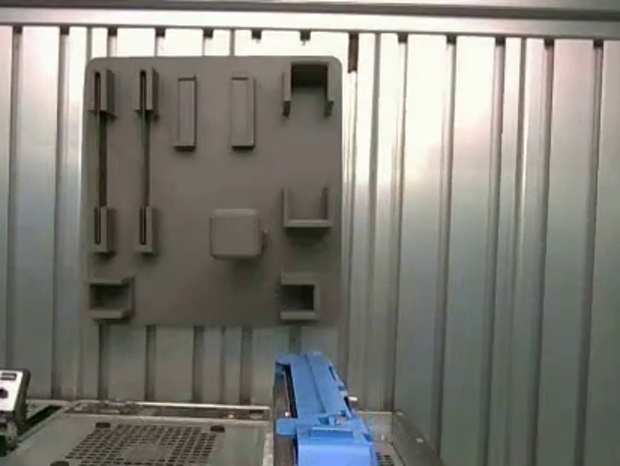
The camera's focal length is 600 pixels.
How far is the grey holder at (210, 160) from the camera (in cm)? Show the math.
Real size ~ 21.6 cm
Edge pixels: (213, 57), (213, 325)
Size in the image = 325 - 57 = 268 px
Distance = focal length * real size / size in the image = 600 * 21.6 / 268 = 48.4 cm
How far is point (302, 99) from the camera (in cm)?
47.9
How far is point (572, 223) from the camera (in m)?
0.48
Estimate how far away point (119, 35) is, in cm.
48.9
